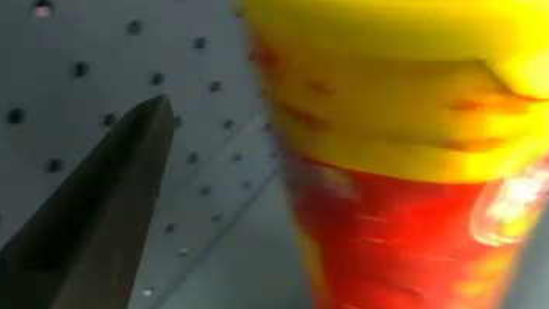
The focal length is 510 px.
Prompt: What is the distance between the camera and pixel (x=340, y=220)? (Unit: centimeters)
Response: 11.0 cm.

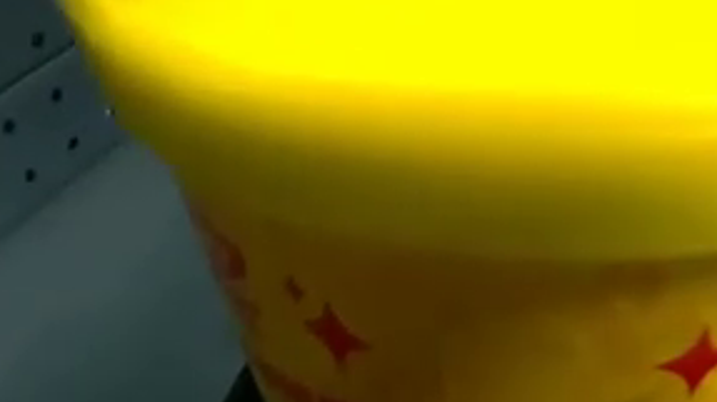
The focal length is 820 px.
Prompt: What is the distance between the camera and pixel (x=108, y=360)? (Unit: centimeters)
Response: 29.6 cm.

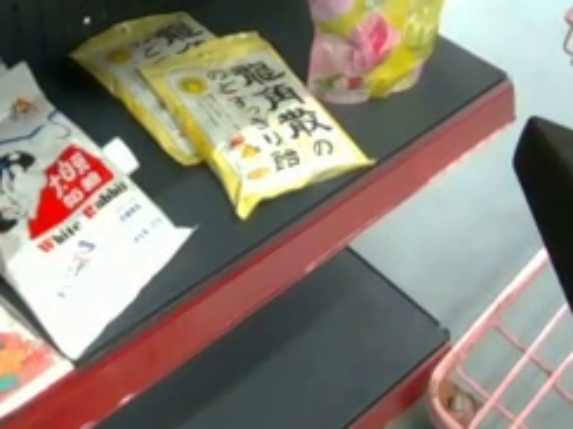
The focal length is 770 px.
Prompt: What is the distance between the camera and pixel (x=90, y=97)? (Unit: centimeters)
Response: 68.9 cm.

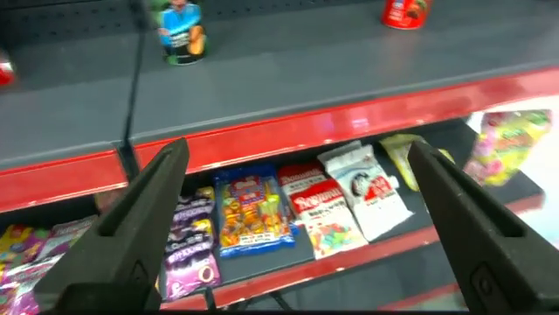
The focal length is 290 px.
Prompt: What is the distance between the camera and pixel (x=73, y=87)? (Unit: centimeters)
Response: 36.8 cm.

